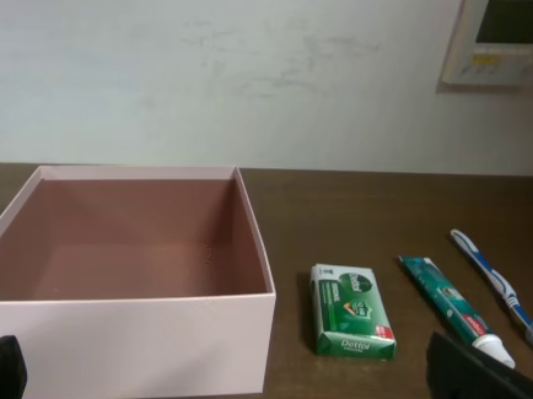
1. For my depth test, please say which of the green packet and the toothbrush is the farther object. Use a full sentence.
From the camera's viewpoint, the farther of the green packet and the toothbrush is the toothbrush.
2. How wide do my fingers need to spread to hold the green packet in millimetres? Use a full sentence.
For the green packet, the width is 56 millimetres.
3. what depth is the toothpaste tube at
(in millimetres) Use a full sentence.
The toothpaste tube lies at roughly 337 millimetres from the camera.
